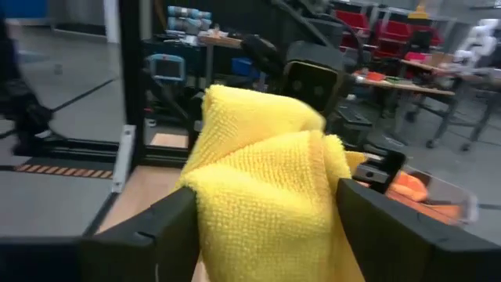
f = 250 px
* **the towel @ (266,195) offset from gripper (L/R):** 5 millimetres left
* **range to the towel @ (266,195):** 89 millimetres
